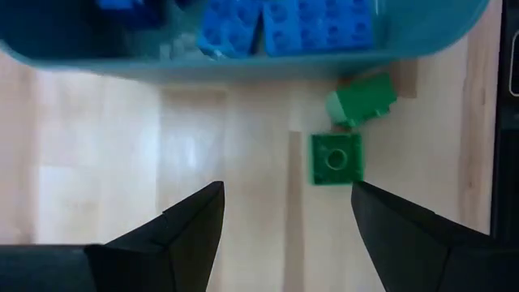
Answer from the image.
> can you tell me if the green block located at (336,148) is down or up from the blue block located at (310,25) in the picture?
down
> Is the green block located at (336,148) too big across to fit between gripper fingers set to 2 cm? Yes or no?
yes
